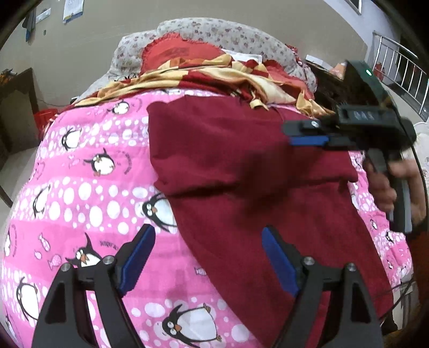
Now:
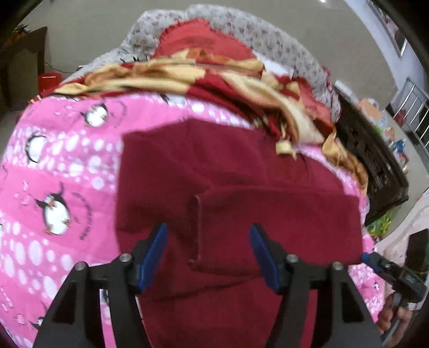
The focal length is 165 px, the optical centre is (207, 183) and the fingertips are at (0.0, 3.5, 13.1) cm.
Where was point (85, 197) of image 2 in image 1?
[124, 151]
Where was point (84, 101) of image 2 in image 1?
[107, 104]
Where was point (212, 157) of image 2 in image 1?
[206, 112]
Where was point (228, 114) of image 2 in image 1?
[211, 93]
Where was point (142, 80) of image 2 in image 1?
[146, 83]
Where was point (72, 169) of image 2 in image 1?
[110, 139]
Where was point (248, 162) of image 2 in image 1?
[231, 113]
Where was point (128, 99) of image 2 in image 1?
[140, 95]
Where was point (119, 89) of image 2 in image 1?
[131, 91]
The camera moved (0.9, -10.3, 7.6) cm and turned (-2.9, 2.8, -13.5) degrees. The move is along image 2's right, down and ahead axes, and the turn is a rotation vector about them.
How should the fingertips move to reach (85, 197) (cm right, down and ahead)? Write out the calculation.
Match in image 1: (124, 151)
Lens distortion: too large to triangulate
Estimated depth ≈ 13.8 cm
Right of the camera ≈ -12.8 cm
Down from the camera ≈ 1.5 cm
From the fingertips = (right, down, depth) - fingertips = (-12.8, 1.5, 13.8) - (0.0, 3.5, 13.1) = (-12.8, -2.0, 0.7) cm
Would closing now pinch that exact spot? no
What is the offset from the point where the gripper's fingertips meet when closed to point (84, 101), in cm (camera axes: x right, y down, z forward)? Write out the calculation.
Match in image 1: (107, 104)
Lens distortion: too large to triangulate
Estimated depth ≈ 17.5 cm
Right of the camera ≈ -18.6 cm
Down from the camera ≈ -12.4 cm
From the fingertips = (right, down, depth) - fingertips = (-18.6, -12.4, 17.5) - (0.0, 3.5, 13.1) = (-18.6, -15.9, 4.4) cm
Would closing now pinch that exact spot? no
